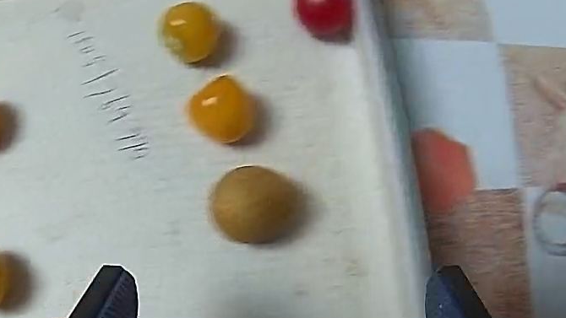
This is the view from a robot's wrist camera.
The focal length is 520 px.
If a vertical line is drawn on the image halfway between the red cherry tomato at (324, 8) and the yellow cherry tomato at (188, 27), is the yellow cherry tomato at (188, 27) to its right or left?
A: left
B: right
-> A
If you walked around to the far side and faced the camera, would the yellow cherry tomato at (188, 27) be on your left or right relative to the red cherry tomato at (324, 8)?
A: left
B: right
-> B
